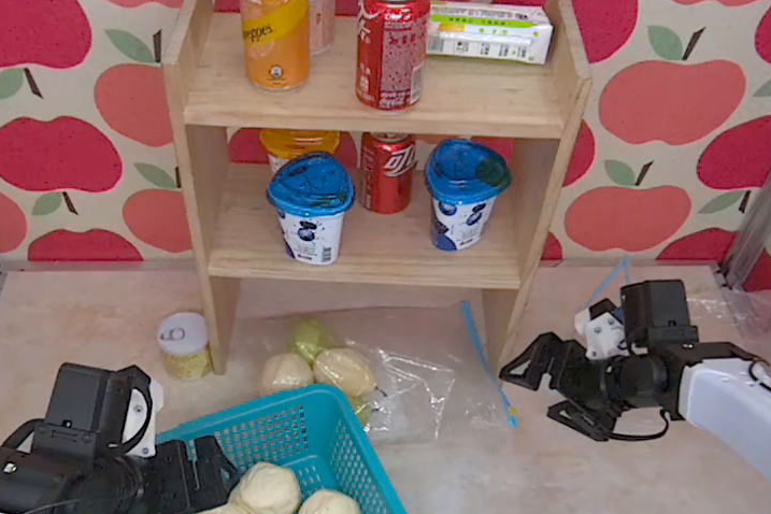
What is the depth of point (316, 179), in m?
0.891
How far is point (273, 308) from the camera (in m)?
1.183
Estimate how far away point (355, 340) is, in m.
1.130
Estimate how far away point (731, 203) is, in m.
1.184
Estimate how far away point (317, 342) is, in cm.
107.1
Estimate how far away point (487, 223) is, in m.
0.941
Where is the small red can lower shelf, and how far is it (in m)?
(385, 162), 0.922 m
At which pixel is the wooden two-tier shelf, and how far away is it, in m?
(390, 253), 0.955 m
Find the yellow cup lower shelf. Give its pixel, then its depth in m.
(280, 145), 0.932 m
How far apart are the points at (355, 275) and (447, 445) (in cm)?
26.1
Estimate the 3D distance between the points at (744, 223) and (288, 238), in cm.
74.5
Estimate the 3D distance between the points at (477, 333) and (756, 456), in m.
0.558
